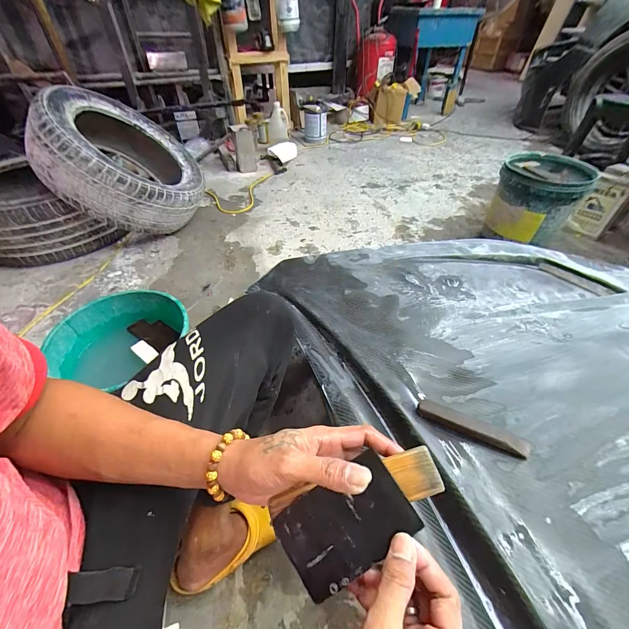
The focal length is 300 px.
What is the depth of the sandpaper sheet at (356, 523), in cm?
25.5
